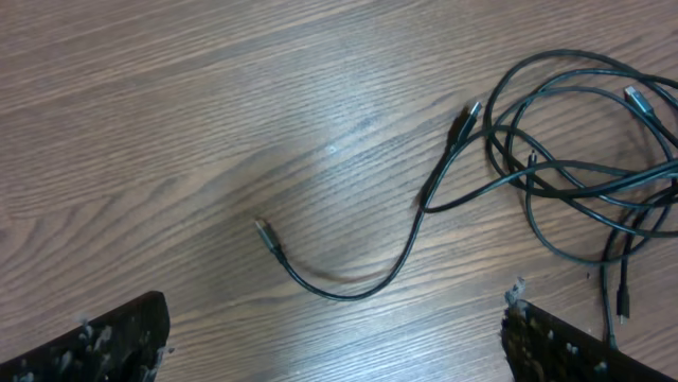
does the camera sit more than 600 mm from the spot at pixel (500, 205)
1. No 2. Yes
1.
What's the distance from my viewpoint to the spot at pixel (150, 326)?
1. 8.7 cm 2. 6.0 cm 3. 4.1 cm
1.
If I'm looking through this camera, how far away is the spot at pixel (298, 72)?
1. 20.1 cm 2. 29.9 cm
2.
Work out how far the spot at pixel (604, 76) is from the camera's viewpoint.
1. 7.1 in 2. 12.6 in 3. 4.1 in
2.
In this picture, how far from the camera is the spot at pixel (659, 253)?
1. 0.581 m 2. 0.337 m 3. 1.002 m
2.
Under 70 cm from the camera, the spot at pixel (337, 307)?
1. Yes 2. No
1.
